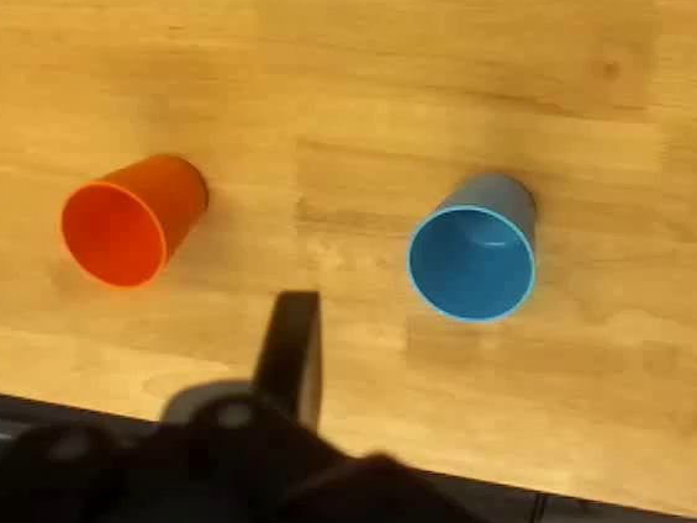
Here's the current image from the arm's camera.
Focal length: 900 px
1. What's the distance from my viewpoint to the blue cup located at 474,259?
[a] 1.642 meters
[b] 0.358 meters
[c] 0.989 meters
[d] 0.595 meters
[d]
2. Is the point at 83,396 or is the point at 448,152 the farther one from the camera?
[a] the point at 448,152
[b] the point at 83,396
[b]
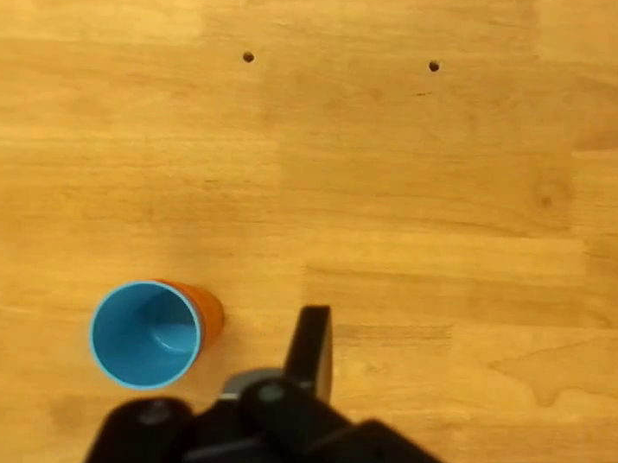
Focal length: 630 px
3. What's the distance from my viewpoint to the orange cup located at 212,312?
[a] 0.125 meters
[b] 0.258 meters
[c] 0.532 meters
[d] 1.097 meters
[c]
